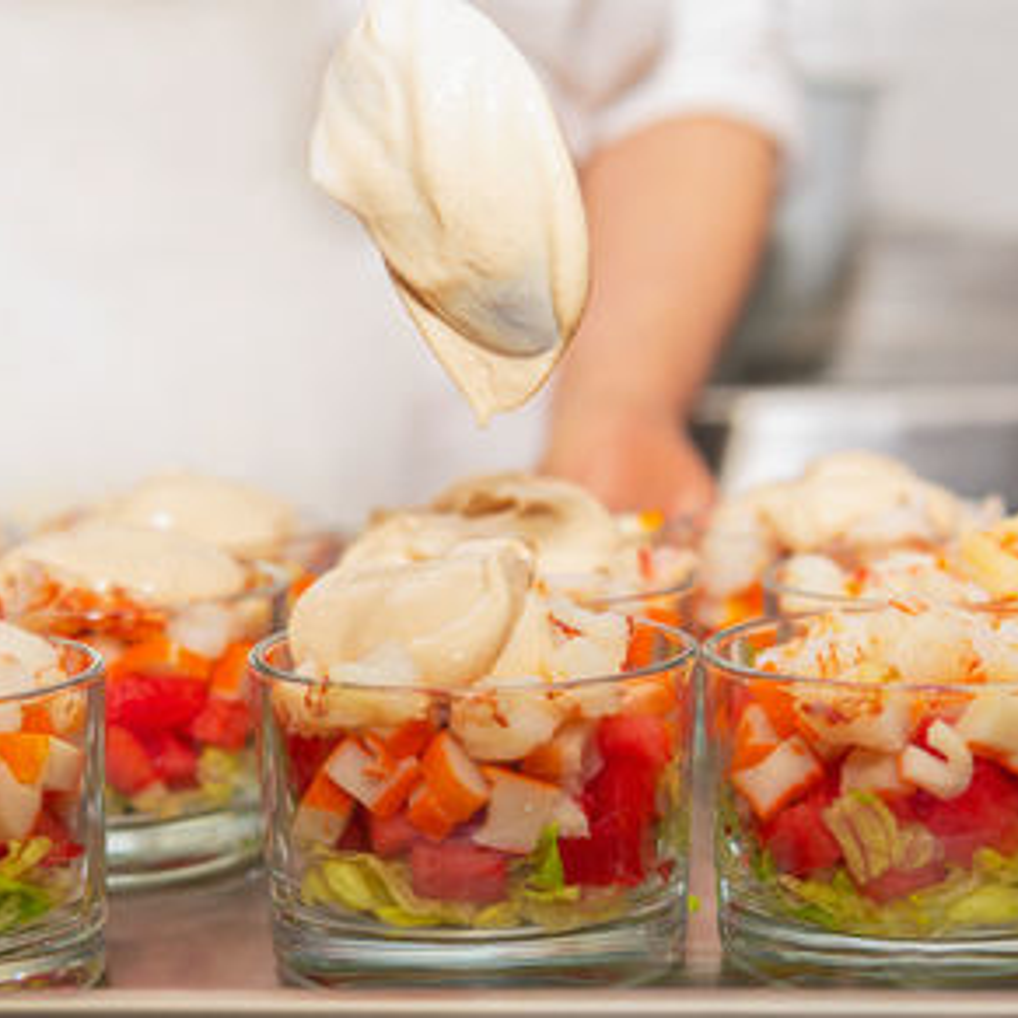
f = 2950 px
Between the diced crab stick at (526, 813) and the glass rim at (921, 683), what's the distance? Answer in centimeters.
7.4

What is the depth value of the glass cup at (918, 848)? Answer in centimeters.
51.9

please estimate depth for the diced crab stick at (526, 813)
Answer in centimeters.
52.3

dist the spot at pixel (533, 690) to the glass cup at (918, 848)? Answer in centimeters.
7.3

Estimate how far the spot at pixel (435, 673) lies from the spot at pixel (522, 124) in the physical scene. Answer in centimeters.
11.9

